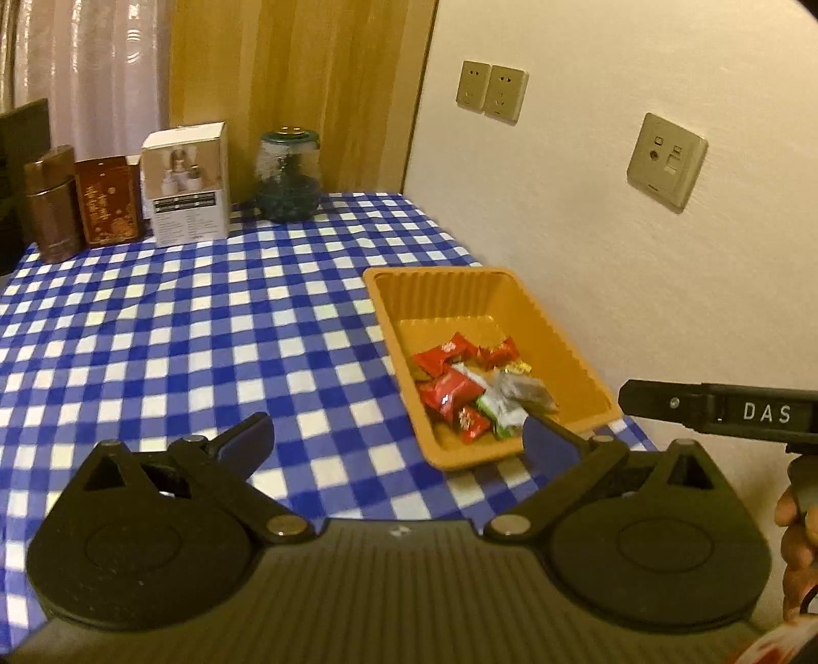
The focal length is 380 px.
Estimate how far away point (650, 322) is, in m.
0.38
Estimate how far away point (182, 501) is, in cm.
6.0
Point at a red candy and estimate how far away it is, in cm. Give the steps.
Position in the image: (458, 349)
Edges: (420, 368), (470, 343)
Apparent size = √((470 - 420)² + (368 - 343)²) = 56 px
Actual size ≈ 6.4 cm
Distance = focal length × actual size / apparent size = 380 × 6.4 / 56 = 43.4 cm
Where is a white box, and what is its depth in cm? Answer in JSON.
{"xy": [185, 192], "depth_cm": 52.3}
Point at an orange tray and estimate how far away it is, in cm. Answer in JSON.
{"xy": [422, 305], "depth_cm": 49.9}
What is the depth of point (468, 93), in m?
0.59
